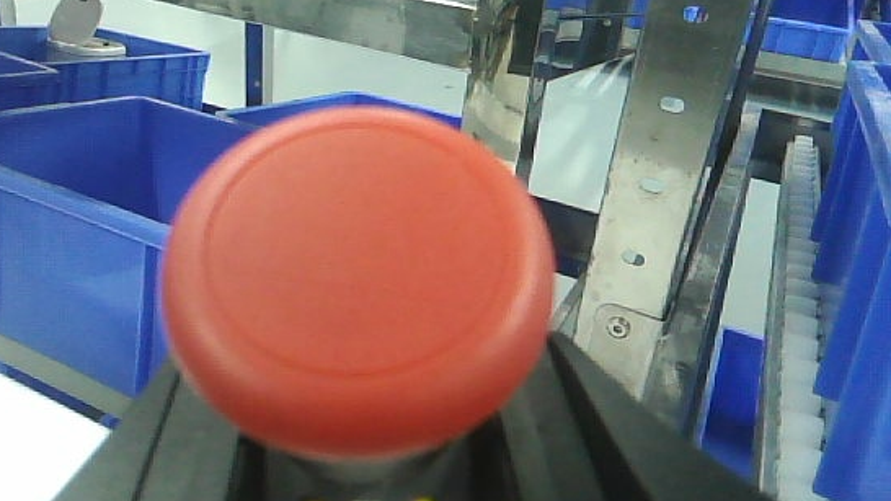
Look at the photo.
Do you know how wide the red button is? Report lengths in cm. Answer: Probably around 3.7 cm.
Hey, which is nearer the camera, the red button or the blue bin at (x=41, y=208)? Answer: Pretty sure it's the red button.
